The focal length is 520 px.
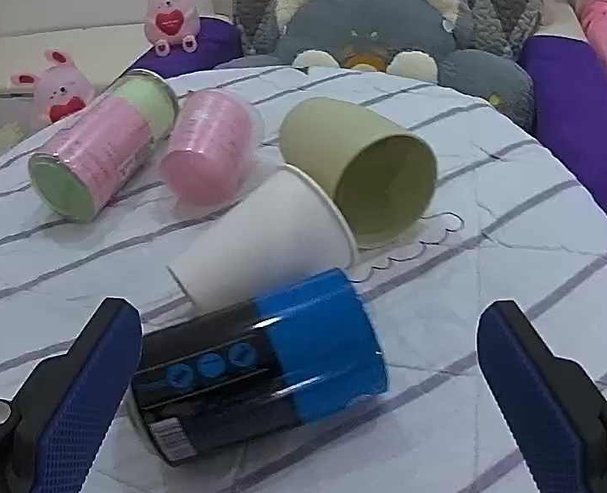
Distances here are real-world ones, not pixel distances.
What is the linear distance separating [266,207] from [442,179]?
0.511 ft

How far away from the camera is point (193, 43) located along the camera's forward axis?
950mm

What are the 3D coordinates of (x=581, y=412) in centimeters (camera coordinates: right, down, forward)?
(4.6, 3.0, 7.7)

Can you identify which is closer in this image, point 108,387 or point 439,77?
point 108,387

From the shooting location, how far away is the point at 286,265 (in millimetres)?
265

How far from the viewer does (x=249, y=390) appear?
0.206 m

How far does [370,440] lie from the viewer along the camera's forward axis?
23.2 centimetres

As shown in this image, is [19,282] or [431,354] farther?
[19,282]

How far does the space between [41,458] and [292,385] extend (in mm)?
145

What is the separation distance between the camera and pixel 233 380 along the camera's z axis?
20.6cm

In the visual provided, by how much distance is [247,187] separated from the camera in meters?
0.384

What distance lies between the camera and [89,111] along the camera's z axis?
1.221 feet

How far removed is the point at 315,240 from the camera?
0.267m

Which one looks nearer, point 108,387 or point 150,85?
point 108,387

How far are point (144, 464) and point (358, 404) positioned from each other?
0.355 ft

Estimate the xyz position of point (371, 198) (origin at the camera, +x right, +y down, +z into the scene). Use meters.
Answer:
(0.045, -0.031, 0.343)

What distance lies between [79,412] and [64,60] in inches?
28.65
